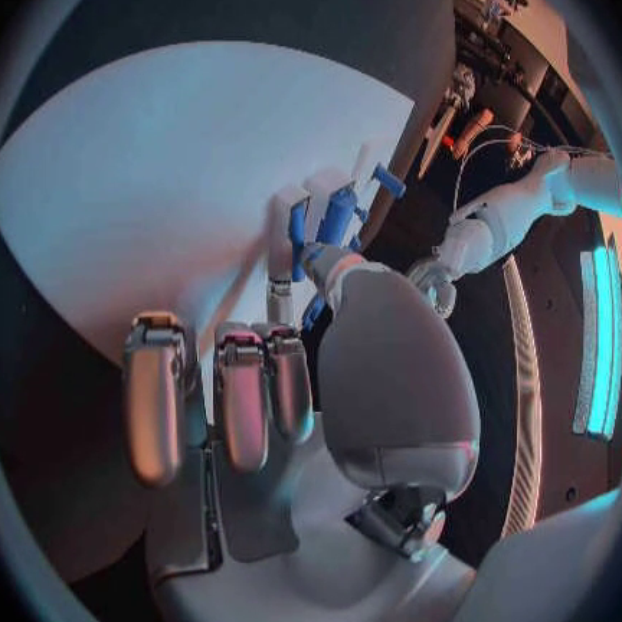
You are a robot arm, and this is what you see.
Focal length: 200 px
Query: From the camera's point of view, is the point at (212, 137) or the point at (203, 331) farther away?
Result: the point at (203, 331)
Query: how far is the point at (244, 222) from the point at (156, 242) in real life
No need to be exact.
Result: 2 inches
Query: what depth is the point at (244, 222) at
No need to be exact.
Result: 4 inches
Query: distance from camera to the point at (326, 166)? No need to be exact.
Result: 5 inches
Query: Estimate the true distance between the point at (212, 137) and the point at (326, 166). No need to be exact.
Result: 4 inches
Query: Which lies at the greater depth: the point at (209, 271) or the point at (356, 242)?
Result: the point at (356, 242)
